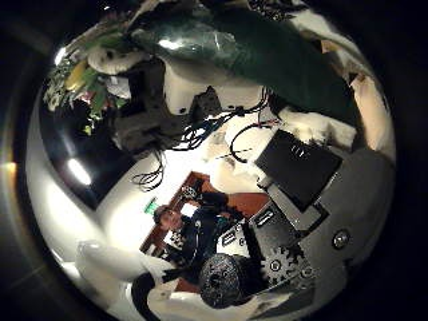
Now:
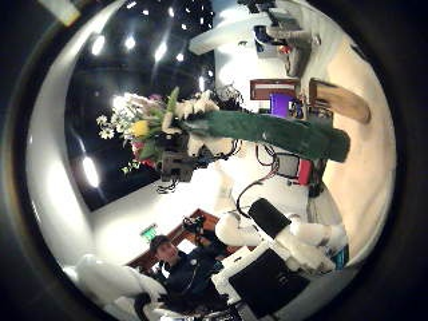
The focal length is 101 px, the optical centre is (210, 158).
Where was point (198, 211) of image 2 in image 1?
[192, 174]
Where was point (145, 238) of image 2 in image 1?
[149, 214]
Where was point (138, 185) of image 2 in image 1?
[128, 165]
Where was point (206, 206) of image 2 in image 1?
[199, 167]
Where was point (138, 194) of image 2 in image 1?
[131, 174]
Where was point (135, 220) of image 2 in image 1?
[136, 199]
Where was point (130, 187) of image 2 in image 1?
[121, 170]
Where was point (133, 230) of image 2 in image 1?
[136, 211]
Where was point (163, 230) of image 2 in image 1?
[164, 200]
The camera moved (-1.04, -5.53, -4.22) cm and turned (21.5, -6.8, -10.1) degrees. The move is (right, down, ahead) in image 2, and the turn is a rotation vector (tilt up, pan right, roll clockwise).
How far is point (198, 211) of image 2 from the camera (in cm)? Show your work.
In image 1: (192, 174)
Lens distortion: too large to triangulate
Depth by eye ≈ 178.2 cm
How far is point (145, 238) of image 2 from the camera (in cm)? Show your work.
In image 1: (149, 214)
Lens distortion: too large to triangulate
Depth by eye ≈ 108.2 cm
